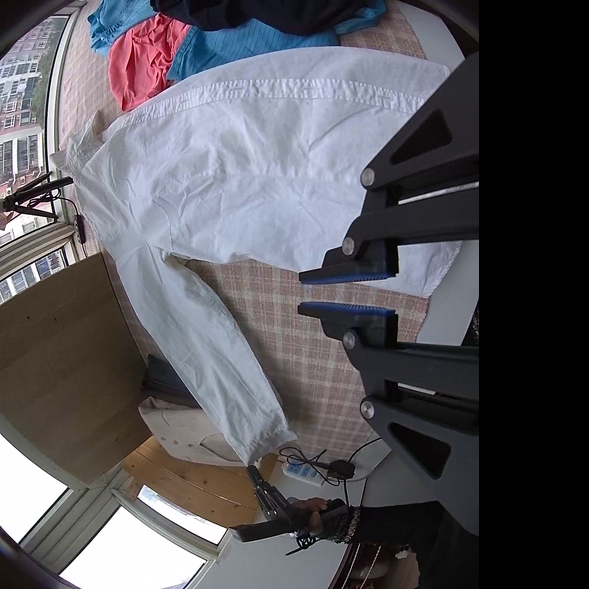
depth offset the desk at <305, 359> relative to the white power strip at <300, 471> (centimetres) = -14.2
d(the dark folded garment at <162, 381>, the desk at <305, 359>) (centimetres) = 31.9
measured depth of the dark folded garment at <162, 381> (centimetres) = 44.8
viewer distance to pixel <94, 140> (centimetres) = 25.4
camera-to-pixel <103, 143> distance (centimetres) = 26.2
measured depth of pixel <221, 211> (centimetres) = 23.0
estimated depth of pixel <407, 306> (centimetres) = 21.2
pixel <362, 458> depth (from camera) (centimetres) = 38.9
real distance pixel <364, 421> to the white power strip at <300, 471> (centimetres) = 27.6
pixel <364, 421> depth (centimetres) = 32.6
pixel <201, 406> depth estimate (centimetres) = 36.3
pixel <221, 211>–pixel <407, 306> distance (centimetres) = 23.4
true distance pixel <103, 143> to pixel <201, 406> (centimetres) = 49.1
